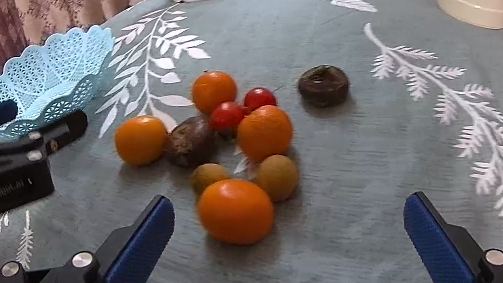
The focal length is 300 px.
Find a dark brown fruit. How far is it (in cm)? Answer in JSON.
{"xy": [324, 85], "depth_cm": 23.6}
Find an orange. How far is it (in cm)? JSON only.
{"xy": [233, 209], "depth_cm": 14.8}
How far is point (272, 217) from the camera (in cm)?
16.0
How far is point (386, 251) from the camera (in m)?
0.15
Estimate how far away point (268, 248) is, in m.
0.16
